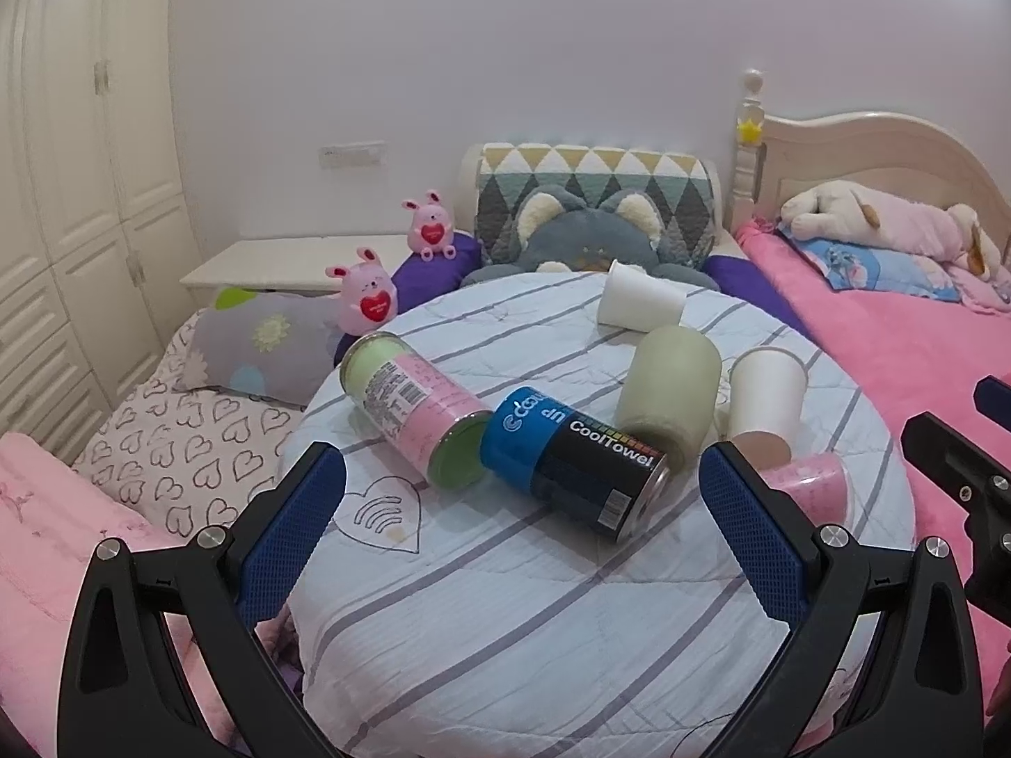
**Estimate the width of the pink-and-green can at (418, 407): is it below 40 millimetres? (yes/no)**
no

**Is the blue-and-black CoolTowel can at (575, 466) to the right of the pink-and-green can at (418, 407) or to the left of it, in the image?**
right

